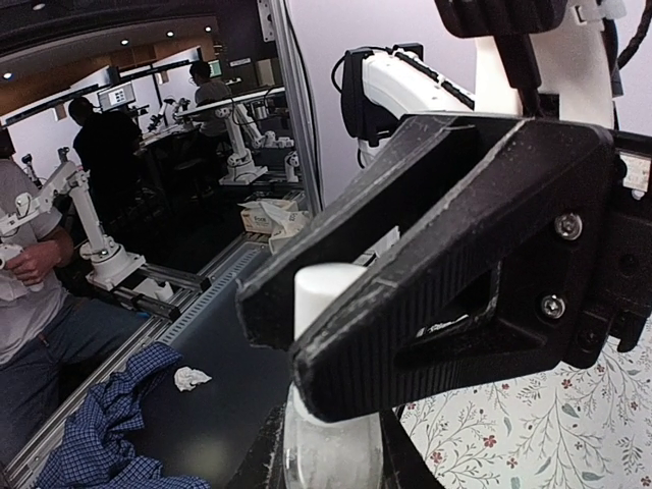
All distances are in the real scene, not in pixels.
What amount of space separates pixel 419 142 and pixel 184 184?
11.651ft

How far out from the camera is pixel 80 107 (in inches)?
95.59

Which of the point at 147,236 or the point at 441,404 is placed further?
the point at 147,236

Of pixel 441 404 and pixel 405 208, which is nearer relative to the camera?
pixel 405 208

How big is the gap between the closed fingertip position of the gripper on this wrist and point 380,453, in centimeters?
3.0

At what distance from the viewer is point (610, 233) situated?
6.9 cm

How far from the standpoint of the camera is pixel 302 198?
1.199m

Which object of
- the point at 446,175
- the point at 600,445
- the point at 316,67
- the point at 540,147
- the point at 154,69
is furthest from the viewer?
the point at 154,69

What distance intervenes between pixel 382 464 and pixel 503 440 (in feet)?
1.454

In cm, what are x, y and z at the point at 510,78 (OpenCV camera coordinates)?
(5.5, -4.9, 8.6)

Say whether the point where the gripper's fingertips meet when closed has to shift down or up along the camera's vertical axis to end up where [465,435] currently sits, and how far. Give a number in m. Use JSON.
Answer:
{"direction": "down", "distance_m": 0.211}

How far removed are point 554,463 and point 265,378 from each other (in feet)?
1.516

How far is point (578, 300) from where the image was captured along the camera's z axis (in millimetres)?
69

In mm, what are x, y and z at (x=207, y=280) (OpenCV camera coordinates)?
(-288, 91, 798)

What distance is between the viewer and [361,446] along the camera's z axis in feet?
0.211

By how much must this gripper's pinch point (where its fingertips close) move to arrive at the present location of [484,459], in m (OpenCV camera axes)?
(0.204, 0.232, 0.267)

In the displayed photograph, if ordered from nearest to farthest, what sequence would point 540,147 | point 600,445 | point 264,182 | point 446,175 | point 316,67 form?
point 540,147 → point 446,175 → point 600,445 → point 316,67 → point 264,182

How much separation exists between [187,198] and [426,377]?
360.7 centimetres

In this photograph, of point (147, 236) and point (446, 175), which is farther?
point (147, 236)

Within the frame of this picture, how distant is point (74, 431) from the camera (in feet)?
1.168

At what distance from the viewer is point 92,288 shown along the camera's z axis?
86.2 cm

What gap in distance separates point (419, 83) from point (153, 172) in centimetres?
327.0

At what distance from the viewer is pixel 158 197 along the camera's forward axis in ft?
10.196

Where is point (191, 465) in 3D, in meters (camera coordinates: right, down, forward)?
(-0.198, 0.323, 0.407)

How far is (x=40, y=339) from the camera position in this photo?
70.5cm

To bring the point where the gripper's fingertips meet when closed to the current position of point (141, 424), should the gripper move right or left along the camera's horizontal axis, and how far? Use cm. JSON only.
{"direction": "left", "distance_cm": 29.4}

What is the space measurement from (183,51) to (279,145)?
3.774 meters
